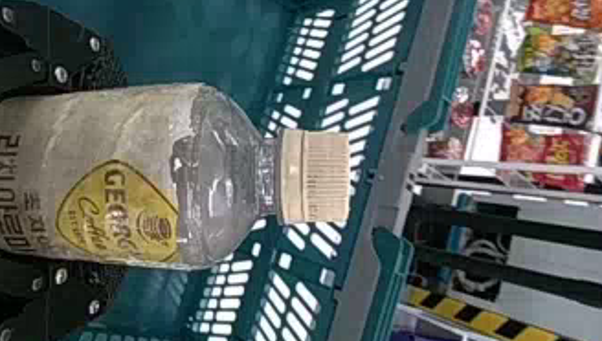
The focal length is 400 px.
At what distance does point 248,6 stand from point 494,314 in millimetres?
1854

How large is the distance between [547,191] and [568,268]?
790mm

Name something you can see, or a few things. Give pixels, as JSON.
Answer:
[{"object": "beige-capped bottle", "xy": [144, 175]}]

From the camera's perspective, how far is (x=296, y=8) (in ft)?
1.622

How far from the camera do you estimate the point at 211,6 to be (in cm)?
43.9

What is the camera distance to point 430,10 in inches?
13.01

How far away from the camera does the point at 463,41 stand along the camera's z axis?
31.2 cm

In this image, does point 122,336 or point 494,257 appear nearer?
point 122,336

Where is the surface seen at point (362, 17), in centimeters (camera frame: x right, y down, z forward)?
(5.9, -15.1, 39.7)

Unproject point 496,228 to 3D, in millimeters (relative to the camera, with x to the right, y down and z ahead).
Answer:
(575, 171, 1216)

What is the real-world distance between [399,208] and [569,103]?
1.179m

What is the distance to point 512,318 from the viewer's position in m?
1.837

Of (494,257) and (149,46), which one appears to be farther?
(494,257)

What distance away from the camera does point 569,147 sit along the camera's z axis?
119.0cm

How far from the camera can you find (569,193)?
1.163 meters

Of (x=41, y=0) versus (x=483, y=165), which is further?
(x=483, y=165)

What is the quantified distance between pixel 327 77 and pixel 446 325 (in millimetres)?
1609

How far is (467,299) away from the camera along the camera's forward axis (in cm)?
202.4
